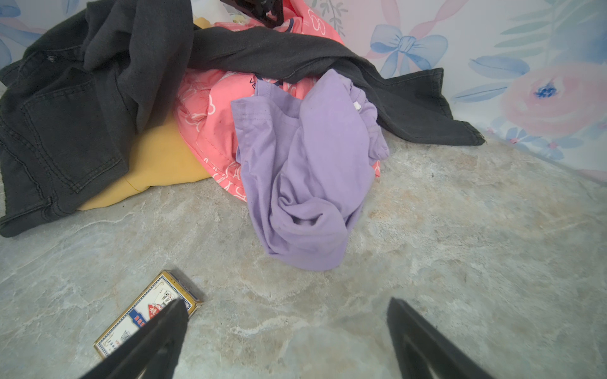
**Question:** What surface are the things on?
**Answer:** They are on a grey, marble-patterned surface.

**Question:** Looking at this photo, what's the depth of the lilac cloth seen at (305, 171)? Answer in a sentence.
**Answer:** The camera is 27 cm from the lilac cloth seen at (305, 171).

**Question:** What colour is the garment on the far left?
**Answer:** The garment on the far left is black or dark grey.

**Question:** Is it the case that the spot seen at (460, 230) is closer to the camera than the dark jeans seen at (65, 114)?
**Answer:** No.

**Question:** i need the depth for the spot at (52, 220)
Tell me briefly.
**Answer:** I'd estimate 28 cm.

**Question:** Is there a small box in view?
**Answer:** Yes, a small box lies at the lower left, near the gripper.

